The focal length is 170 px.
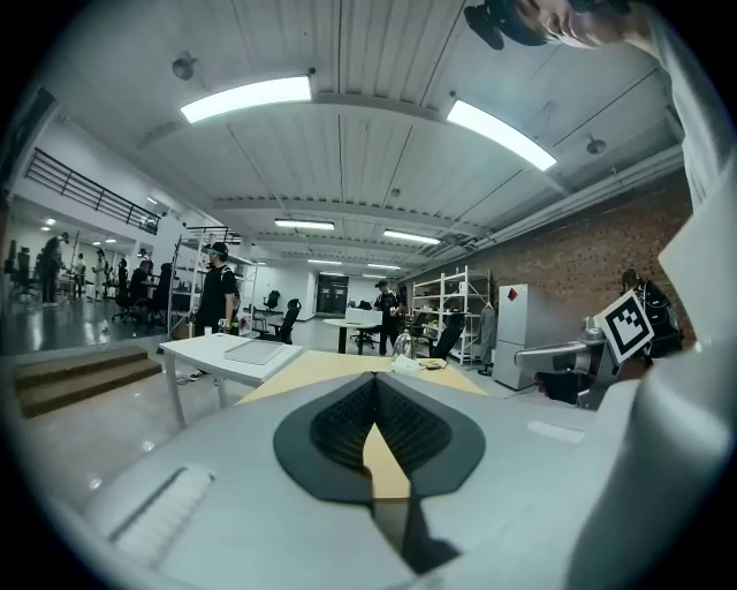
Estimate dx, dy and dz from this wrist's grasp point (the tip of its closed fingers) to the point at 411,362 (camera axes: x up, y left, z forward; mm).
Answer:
(-333, -204, 758)

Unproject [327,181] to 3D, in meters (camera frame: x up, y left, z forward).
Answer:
(1.627, 0.660, 2.336)

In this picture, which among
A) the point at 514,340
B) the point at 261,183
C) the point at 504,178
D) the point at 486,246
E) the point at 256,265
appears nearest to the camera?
the point at 504,178

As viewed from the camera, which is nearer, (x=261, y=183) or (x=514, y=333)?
(x=514, y=333)

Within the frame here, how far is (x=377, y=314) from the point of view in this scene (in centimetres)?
301.5

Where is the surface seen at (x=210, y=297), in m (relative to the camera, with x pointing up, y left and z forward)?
(-0.093, 1.776, 1.513)

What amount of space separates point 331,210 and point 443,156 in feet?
6.43

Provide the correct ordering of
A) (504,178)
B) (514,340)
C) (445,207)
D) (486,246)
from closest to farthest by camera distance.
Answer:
(504,178), (514,340), (445,207), (486,246)

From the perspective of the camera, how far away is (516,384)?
6.038 ft

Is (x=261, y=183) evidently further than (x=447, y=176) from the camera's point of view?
Yes

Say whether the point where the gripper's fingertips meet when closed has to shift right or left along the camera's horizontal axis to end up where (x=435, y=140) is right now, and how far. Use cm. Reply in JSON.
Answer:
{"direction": "right", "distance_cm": 68.0}

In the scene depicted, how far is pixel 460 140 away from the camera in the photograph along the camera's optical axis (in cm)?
138.9

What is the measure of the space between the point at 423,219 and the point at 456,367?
2.85 m

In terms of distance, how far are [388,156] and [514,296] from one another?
2.55m

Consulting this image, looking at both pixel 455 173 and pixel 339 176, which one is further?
pixel 339 176

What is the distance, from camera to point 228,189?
7.563ft

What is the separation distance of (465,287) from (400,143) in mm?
2768

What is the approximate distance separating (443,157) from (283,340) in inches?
125.38

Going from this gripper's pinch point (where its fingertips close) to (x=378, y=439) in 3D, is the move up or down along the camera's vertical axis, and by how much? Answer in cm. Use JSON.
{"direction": "down", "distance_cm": 36.5}

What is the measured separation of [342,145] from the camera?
1.66 metres

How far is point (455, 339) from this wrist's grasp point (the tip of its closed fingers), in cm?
194.5

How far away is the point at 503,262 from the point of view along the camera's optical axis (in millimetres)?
2947

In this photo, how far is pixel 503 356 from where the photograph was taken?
215.5cm

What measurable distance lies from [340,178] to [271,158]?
99.1 centimetres

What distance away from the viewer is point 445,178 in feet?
6.72

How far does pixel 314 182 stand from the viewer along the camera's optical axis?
2.35 meters

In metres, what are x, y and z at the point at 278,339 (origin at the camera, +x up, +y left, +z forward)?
(-0.707, 1.321, 2.241)
